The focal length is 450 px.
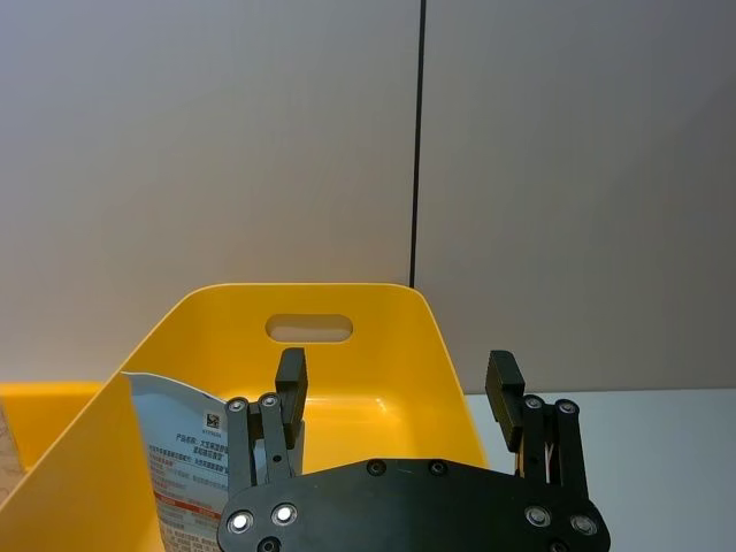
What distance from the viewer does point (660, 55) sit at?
1.090ft

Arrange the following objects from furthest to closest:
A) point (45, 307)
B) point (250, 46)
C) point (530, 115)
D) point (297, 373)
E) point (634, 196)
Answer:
1. point (45, 307)
2. point (634, 196)
3. point (530, 115)
4. point (250, 46)
5. point (297, 373)

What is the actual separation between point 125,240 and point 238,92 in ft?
0.519

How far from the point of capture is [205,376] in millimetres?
374

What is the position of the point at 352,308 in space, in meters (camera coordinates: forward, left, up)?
(0.396, 0.015, -0.029)

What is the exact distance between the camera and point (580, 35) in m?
0.326

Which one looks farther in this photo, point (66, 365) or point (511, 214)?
point (66, 365)

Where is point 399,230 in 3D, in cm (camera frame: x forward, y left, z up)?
(38.4, -2.5, 3.8)

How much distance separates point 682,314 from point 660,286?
41mm

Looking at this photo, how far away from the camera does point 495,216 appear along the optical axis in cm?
38.0

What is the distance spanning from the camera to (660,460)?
368 mm

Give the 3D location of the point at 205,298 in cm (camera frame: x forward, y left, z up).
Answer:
(36.6, 13.4, -1.8)

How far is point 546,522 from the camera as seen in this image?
10.8 cm

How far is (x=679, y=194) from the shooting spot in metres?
0.375

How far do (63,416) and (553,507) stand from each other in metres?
0.347

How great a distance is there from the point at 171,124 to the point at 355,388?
272mm

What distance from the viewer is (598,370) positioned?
445 mm

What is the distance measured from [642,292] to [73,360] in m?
0.535

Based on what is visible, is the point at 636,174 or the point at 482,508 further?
the point at 636,174

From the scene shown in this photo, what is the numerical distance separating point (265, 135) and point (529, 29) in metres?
0.210

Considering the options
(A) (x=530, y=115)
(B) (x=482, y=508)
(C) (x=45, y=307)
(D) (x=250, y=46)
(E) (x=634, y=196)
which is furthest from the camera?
(C) (x=45, y=307)

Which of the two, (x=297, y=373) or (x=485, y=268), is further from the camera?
(x=485, y=268)

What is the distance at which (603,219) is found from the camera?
38.2cm
